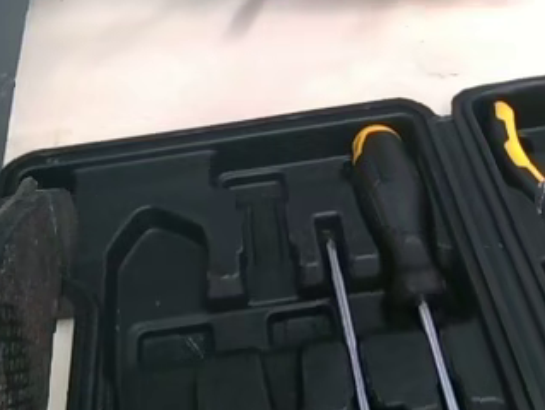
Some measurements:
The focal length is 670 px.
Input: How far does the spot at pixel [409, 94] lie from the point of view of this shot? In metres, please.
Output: 0.328
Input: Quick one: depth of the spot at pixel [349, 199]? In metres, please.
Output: 0.272
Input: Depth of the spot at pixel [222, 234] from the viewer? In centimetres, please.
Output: 26.5
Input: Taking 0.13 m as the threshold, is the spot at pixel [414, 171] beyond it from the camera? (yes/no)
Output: Yes
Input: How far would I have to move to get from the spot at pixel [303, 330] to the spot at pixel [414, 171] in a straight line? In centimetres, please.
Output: 7.8
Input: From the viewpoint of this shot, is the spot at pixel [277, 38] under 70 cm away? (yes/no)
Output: Yes
